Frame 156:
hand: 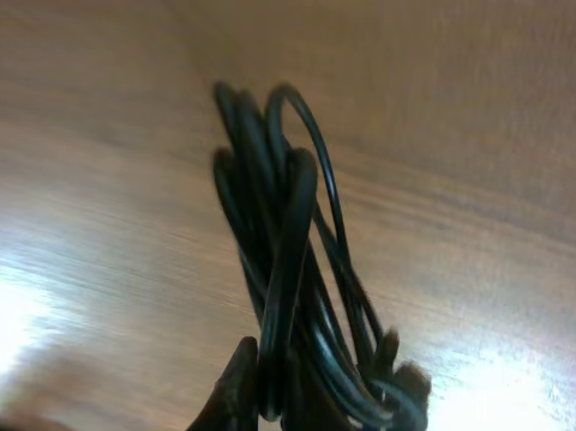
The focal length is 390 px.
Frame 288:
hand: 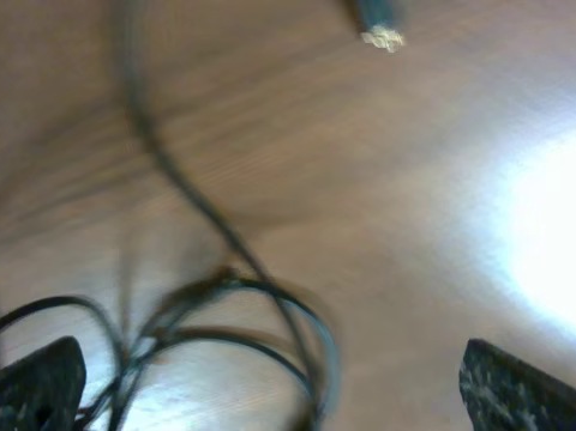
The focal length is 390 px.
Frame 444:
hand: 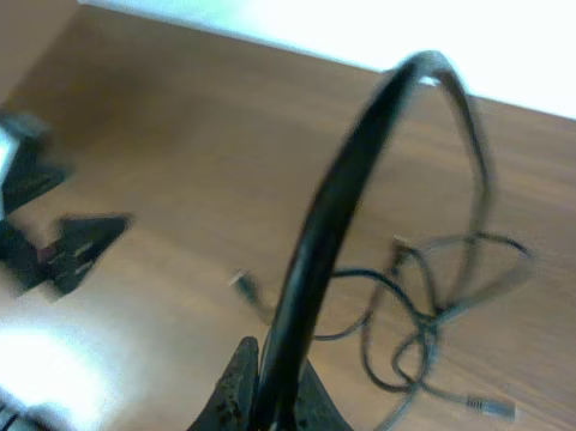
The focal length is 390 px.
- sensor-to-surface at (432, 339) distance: 507mm
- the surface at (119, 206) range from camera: 667mm
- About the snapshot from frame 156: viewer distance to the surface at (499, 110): 292mm
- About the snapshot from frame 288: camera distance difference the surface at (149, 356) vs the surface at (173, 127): 45mm
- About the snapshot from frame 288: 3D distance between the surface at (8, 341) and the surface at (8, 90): 171mm
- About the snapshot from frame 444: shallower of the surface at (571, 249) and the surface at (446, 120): the surface at (571, 249)
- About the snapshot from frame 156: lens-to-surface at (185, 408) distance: 353mm
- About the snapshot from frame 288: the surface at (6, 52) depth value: 207mm
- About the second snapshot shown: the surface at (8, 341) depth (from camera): 262mm
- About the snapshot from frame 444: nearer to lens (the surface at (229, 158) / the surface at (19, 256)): the surface at (19, 256)
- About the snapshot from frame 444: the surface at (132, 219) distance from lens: 652mm
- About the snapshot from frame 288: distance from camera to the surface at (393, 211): 226mm
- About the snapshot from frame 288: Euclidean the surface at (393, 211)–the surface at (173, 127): 134mm
